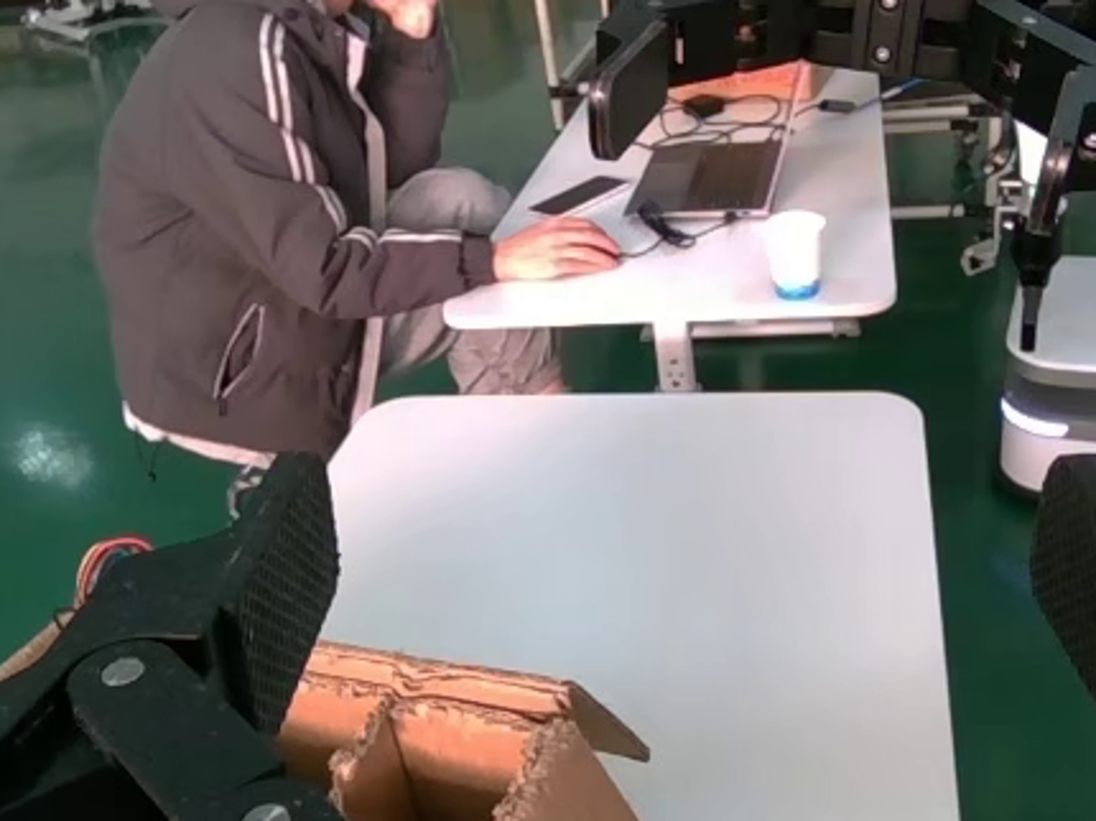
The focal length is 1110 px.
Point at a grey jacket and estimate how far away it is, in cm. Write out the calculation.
Position in the image: (253, 266)
Edges: (97, 210), (440, 144)
Apparent size = √((440 − 97)² + (210 − 144)²) = 349 px
Physical size ≈ 48.8 cm
Depth = focal length × physical size ÷ apparent size = 1110 × 48.8 ÷ 349 = 155.2 cm
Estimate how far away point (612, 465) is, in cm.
103.8
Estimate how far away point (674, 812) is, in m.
0.715
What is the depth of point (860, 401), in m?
1.084
